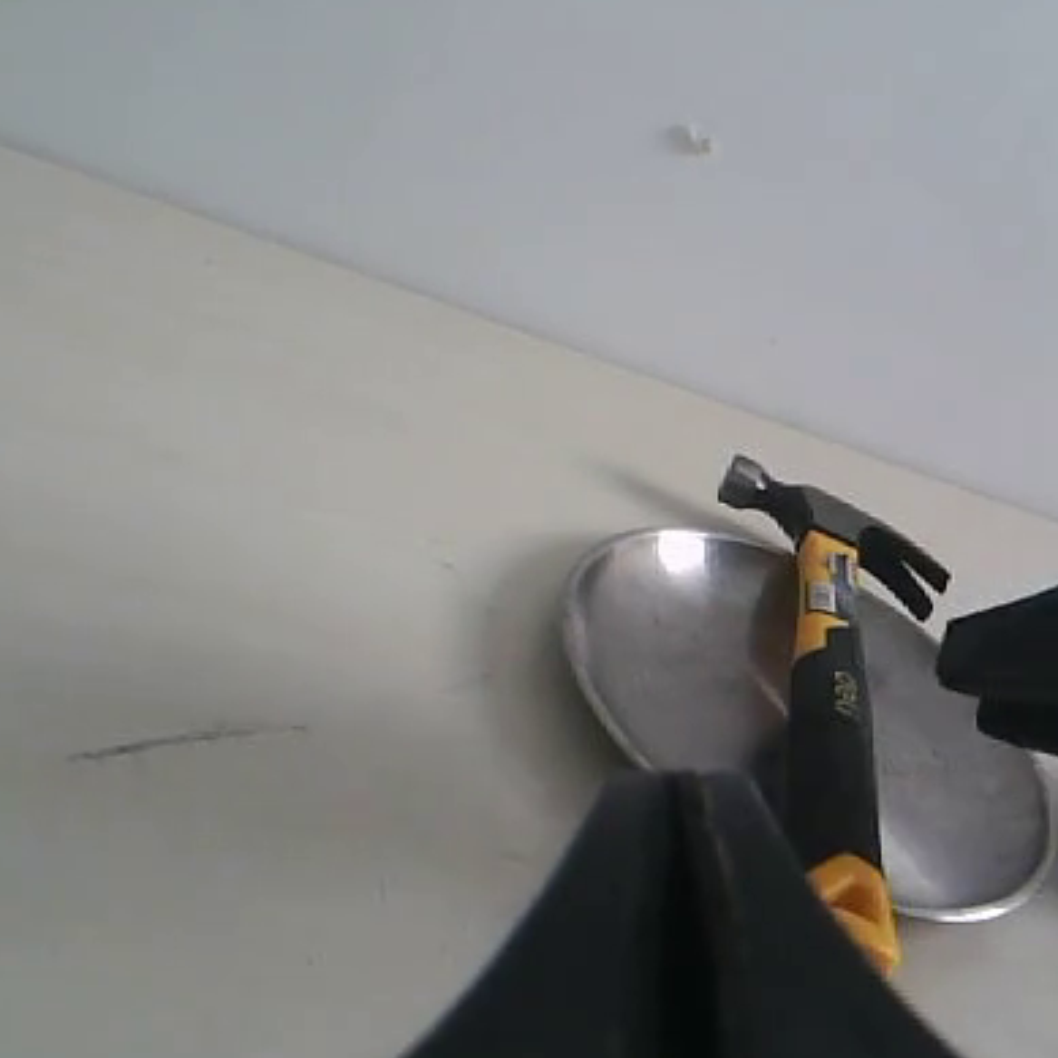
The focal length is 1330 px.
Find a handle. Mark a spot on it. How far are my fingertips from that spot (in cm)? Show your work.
Where the fingertips would meet: at (688, 870), depth ≈ 12.0 cm
Handle: at (828, 798), depth ≈ 39.7 cm
Ahead = object depth - fingertip depth = 39.7 - 12.0 = 27.7 cm
Right of the fingertips ≈ 4.5 cm
Down from the fingertips ≈ 5.3 cm
Distance = √(ahead² + right² + down²) = √(27.7² + 4.5² + 5.3²) = 28.6 cm
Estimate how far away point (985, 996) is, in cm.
42.2
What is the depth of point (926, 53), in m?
0.63
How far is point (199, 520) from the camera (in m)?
0.45
